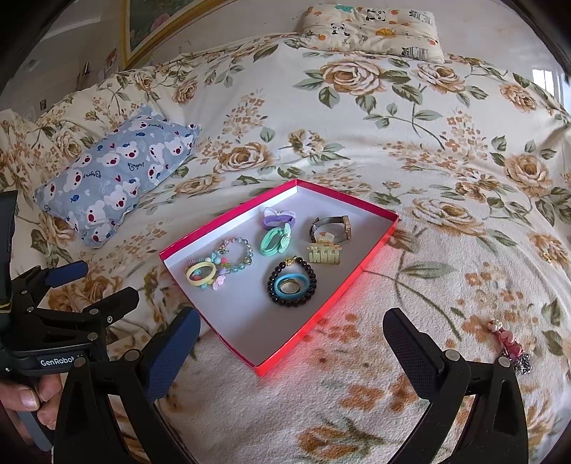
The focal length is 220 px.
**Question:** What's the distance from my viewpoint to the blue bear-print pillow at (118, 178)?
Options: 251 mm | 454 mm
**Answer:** 454 mm

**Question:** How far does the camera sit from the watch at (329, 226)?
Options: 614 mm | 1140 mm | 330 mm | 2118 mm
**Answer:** 330 mm

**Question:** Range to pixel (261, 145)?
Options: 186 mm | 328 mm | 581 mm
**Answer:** 581 mm

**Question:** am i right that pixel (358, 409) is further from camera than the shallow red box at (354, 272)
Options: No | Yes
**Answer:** No

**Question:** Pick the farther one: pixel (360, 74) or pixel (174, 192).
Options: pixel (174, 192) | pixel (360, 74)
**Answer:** pixel (174, 192)

